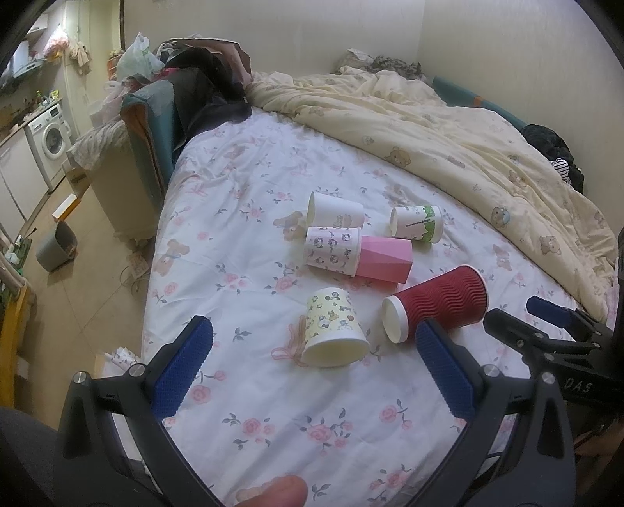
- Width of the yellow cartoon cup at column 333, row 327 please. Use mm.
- roughly 57 millimetres
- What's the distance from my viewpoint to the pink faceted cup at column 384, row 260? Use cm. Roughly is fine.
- roughly 31 centimetres
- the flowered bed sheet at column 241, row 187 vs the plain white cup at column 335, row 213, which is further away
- the flowered bed sheet
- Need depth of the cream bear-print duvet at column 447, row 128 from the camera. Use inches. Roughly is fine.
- roughly 28 inches
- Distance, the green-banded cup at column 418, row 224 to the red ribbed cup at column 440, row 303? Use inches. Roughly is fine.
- roughly 7 inches
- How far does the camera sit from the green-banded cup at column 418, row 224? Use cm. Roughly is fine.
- roughly 38 centimetres
